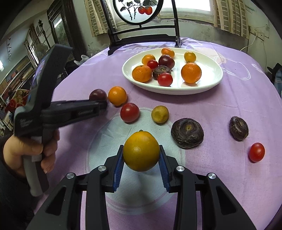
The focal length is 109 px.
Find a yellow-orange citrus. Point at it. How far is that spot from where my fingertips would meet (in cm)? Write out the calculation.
Where the fingertips would meet: pixel (142, 150), depth ~ 12.9 cm
Yellow-orange citrus: pixel (141, 153), depth ~ 9.4 cm
Ahead = object depth - fingertip depth = 9.4 - 12.9 = -3.5 cm
Right of the fingertips ~ -0.2 cm
Down from the fingertips ~ -0.8 cm
Total distance = sqrt(ahead**2 + right**2 + down**2) = sqrt((-3.5)**2 + (-0.2)**2 + (-0.8)**2) = 3.6 cm
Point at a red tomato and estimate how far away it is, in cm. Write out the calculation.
Location: (129, 112)
Edges: (122, 120), (136, 105)
Apparent size = sqrt((136 - 122)**2 + (120 - 105)**2) = 21 px
Actual size ~ 3.3 cm
Distance from the camera = focal length * actual size / apparent size = 109 * 3.3 / 21 = 17.1 cm
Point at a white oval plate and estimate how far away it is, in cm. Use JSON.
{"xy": [211, 78], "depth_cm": 20.5}
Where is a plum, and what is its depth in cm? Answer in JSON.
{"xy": [98, 94], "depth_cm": 20.3}
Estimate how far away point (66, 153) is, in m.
0.169
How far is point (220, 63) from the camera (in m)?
0.245
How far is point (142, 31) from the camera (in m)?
0.855
